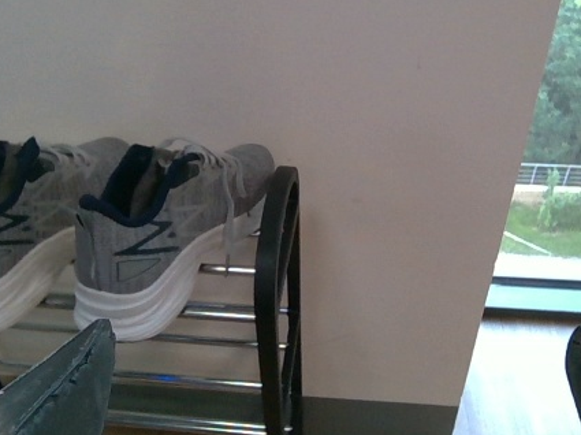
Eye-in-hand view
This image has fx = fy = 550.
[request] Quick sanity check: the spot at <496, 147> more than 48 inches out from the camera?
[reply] nope
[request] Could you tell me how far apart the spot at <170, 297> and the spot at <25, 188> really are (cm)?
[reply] approx. 13.7 centimetres
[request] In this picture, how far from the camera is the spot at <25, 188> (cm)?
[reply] approx. 41.3 centimetres
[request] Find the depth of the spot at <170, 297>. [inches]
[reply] approx. 16.5 inches
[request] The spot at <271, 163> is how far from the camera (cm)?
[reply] approx. 56.4 centimetres
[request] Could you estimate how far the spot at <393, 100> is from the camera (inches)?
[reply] approx. 21.6 inches
